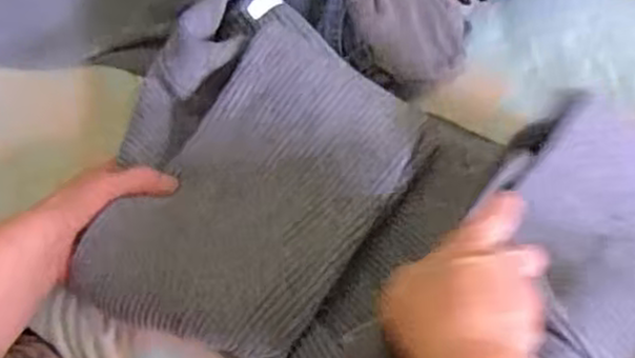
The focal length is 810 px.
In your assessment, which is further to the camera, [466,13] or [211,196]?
[466,13]

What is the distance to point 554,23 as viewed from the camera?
0.818 m

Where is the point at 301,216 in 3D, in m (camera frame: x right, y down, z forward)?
(-0.012, 0.028, 0.603)

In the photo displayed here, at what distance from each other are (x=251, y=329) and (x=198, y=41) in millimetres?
256

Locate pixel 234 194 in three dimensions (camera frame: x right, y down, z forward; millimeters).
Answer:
(-63, 12, 615)

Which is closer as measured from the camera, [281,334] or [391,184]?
[281,334]

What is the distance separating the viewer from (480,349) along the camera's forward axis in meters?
0.389

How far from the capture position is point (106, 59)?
0.779 metres

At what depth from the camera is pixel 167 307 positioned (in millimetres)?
583

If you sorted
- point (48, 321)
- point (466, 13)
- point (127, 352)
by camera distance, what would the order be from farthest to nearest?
1. point (466, 13)
2. point (48, 321)
3. point (127, 352)

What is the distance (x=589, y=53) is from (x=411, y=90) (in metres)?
0.187

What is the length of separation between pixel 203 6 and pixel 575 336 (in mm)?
396

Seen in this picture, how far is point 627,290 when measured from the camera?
54.2 centimetres

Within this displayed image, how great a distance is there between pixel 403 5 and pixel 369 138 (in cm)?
17.9

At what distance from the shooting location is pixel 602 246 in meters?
0.551

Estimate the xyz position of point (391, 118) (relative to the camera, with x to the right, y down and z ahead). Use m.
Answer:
(0.059, -0.048, 0.650)

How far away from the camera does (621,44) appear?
797 mm

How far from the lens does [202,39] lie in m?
0.685

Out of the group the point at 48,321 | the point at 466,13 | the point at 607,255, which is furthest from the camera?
the point at 466,13

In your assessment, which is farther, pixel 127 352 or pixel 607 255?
pixel 127 352

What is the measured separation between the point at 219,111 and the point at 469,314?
0.323m

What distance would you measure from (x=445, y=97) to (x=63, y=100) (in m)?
0.351

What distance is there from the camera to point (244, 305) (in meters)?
0.568
